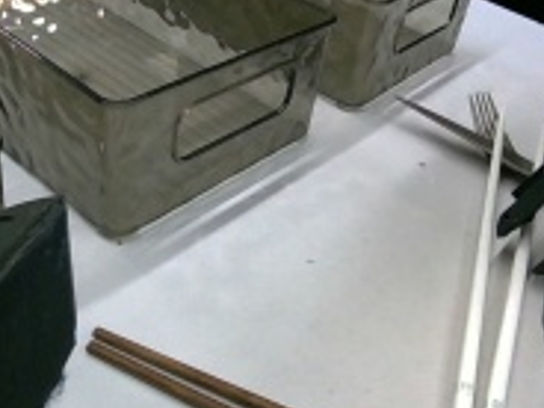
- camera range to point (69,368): 245 millimeters
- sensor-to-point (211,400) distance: 241 millimeters
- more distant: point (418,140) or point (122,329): point (418,140)
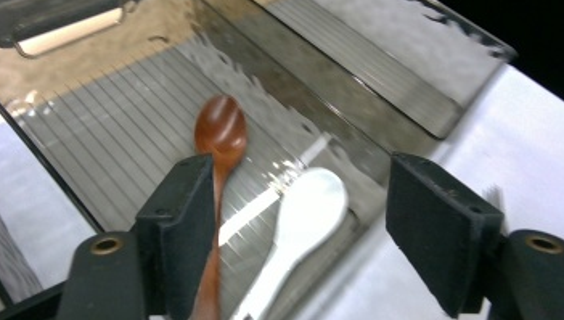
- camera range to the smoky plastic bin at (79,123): 266 millimeters
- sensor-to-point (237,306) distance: 212 millimeters
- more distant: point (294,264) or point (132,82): point (132,82)
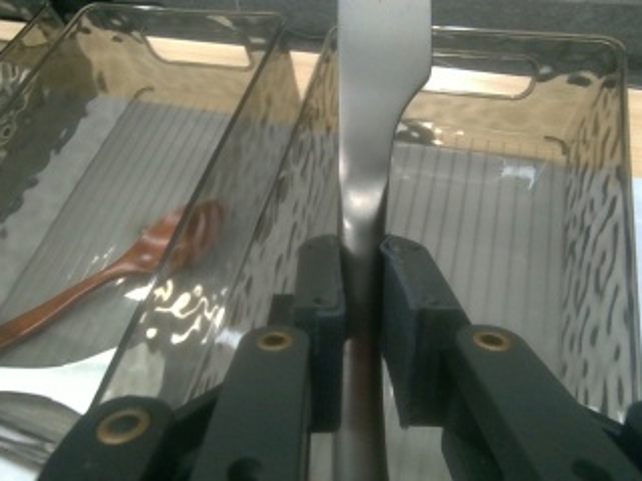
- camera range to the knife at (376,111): 88 millimeters
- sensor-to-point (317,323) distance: 72 millimeters
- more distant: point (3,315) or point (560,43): point (3,315)
